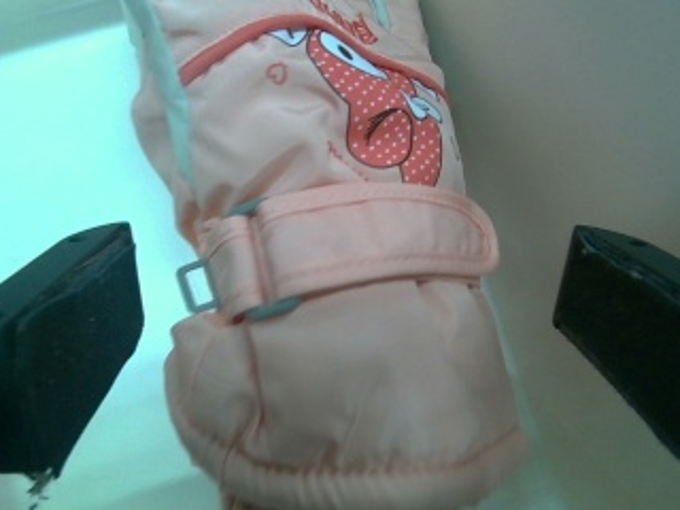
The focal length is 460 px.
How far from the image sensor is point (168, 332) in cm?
18.2

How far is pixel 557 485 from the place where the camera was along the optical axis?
0.185m

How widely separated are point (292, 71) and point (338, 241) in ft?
0.140

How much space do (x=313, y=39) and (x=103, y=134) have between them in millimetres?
129

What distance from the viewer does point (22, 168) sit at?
19.0 cm

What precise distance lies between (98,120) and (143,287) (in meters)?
0.078

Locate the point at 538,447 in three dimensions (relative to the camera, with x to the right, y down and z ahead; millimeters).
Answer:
(80, 78, 189)

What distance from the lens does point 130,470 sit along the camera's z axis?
0.564 feet

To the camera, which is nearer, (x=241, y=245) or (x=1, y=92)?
(x=241, y=245)

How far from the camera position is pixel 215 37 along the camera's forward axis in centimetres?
10.7

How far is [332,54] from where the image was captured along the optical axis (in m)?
0.111

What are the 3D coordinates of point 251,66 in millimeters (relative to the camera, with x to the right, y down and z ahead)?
(-21, -44, 106)

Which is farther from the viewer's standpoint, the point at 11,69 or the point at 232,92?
the point at 11,69

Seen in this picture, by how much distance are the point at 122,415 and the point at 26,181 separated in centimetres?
10.7

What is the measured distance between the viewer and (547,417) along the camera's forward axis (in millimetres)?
188

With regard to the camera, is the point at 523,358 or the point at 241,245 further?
the point at 523,358

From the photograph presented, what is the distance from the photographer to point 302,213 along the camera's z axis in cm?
9.9
